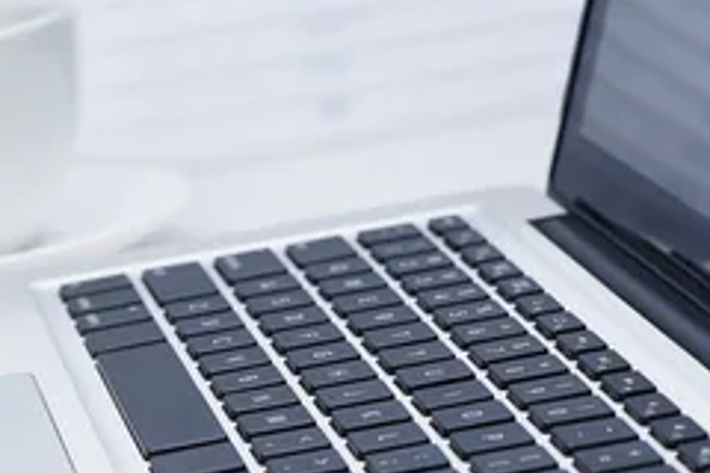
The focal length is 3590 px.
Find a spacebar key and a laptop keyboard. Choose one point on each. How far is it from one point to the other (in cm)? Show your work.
Spacebar key: pixel (158, 400), depth ≈ 89.6 cm
Laptop keyboard: pixel (386, 406), depth ≈ 86.2 cm
Gap in the image plane ≈ 5.5 cm
Depth gap = 89.6 - 86.2 = 3.4 cm
Total distance = √(gap in the image plane² + depth gap²) = √(5.5² + 3.4²) = 6.5 cm
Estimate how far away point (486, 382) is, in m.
0.869
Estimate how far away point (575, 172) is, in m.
1.053
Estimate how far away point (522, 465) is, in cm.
80.9
